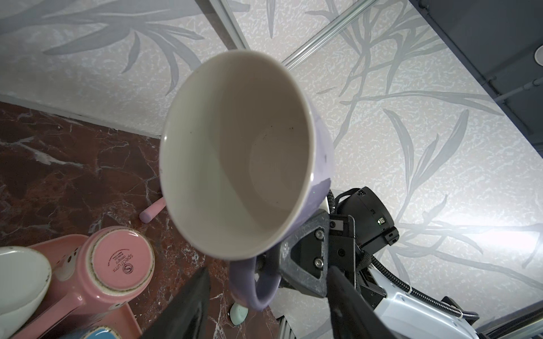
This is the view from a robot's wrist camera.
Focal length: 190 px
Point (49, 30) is 13 cm above the tabletop.
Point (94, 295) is 11 cm above the tabletop.
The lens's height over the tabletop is 36 cm.
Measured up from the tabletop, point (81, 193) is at 0 cm.
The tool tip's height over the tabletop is 31 cm.
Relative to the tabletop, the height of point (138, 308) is 0 cm.
